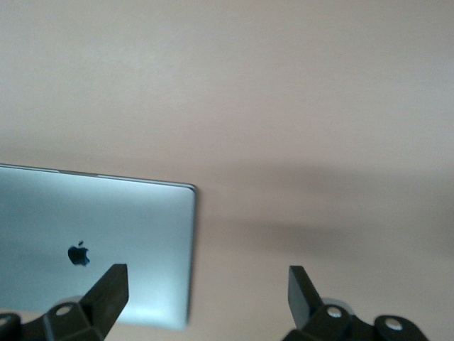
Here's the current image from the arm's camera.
Q1. Looking at this photo, what's the depth of the logo?
A1. 36.6cm

Q2. Give the distance from the end effector fingertips to the laptop.
A2. 27.6cm

Q3. Sideways, where's the logo compared to the fingertips?
A3. left 19.3cm

